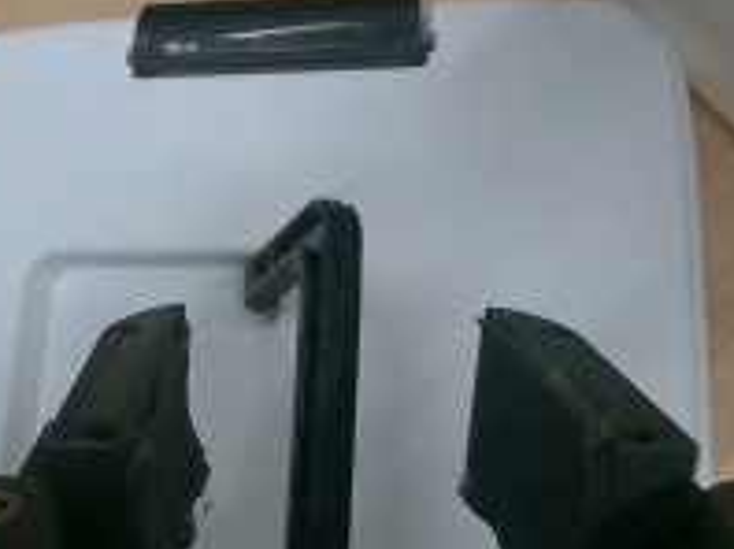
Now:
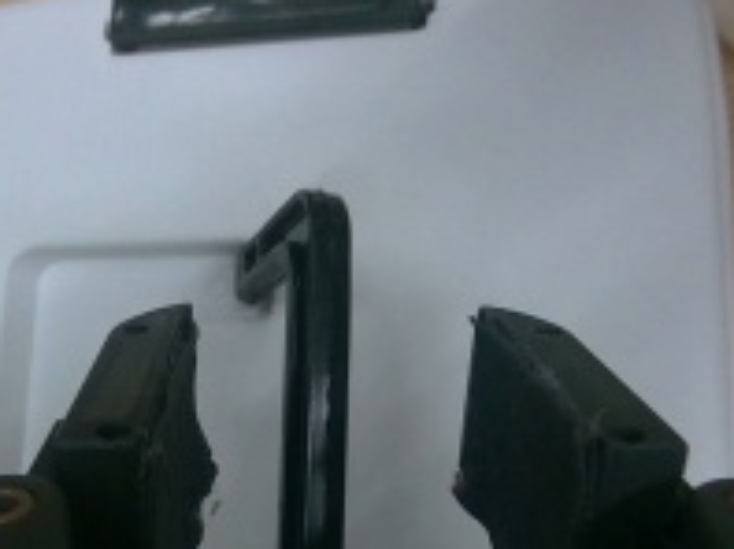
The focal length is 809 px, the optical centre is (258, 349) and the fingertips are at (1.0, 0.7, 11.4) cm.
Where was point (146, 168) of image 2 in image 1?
[162, 183]
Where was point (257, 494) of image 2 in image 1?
[264, 492]
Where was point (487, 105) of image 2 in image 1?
[480, 136]
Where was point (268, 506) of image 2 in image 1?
[276, 503]
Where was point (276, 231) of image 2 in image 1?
[289, 239]
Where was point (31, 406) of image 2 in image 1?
[40, 408]
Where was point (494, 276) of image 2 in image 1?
[487, 289]
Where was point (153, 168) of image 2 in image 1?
[169, 184]
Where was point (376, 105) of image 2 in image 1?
[379, 132]
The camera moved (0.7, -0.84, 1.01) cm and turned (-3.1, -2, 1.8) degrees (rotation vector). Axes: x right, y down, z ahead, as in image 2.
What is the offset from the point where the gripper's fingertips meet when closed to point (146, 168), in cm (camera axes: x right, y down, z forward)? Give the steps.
Match in image 1: (162, 183)
Lens distortion: small
Corrected for the turn = (162, 183) rotated by (3.1, 2, -1.8) degrees = (184, 140)
Parallax in x = 184 - 146 = 38 px
Pixels from centre = 184 - 258 = -74 px
Depth = (focal length * move right - pixels from centre * move ahead) / parallax = (809 * 0.7 - (-74) * 1.01) / 38 = (566.3 - (-74.74)) / 38 = 641.04 / 38 = 16.9 cm
Right of the camera = (x - centre x) * depth / focal length = (146 - 258) * 16.9 / 809 = -2.3 cm
Down from the camera = (y - centre y) * depth / focal length = (168 - 349) * 16.9 / 809 = -3.8 cm
From the fingertips = (right, down, depth) - fingertips = (-2.3, -3.8, 16.9) - (1.0, 0.7, 11.4) = (-3.3, -4.5, 5.5) cm
Would closing now pinch that exact spot? no
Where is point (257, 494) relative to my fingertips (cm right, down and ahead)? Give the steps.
Match in image 1: (264, 492)
Lens distortion: small
Corrected for the turn = (264, 492) rotated by (3.1, 2, -1.8) degrees = (296, 447)
Parallax in y = 447 - 494 = -47 px
Pixels from centre = 447 - 349 = 98 px
Depth = (focal length * move down - pixels from centre * move ahead) / parallax = (809 * (-0.84) - 98 * 1.01) / (-47) = (-679.56 - 98.98) / (-47) = -778.54 / (-47) = 16.6 cm
Right of the camera = (x - centre x) * depth / focal length = (257 - 258) * 16.6 / 809 = 0.0 cm
Down from the camera = (y - centre y) * depth / focal length = (494 - 349) * 16.6 / 809 = 3.0 cm
From the fingertips = (right, down, depth) - fingertips = (0.0, 3.0, 16.6) - (1.0, 0.7, 11.4) = (-1.0, 2.3, 5.2) cm
Would closing now pinch that exact spot? no
